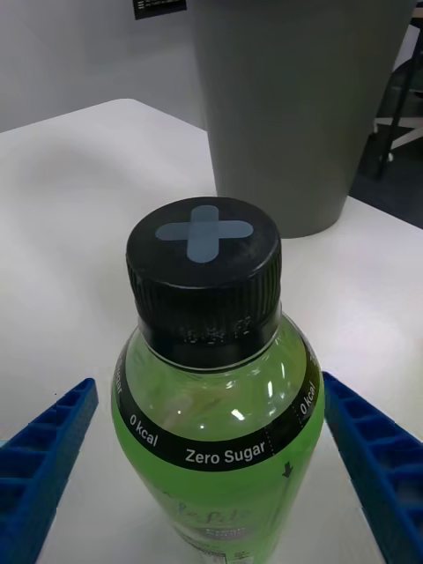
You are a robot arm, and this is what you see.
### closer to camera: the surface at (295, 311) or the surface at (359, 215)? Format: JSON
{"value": "surface at (295, 311)"}

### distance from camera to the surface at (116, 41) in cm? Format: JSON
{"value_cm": 149.4}

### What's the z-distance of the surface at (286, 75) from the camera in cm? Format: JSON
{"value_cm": 26.7}

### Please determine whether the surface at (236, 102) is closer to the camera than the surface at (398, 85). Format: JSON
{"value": true}

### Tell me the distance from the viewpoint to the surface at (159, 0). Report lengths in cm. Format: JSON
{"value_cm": 124.6}

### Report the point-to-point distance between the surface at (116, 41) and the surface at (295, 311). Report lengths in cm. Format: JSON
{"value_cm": 166.9}

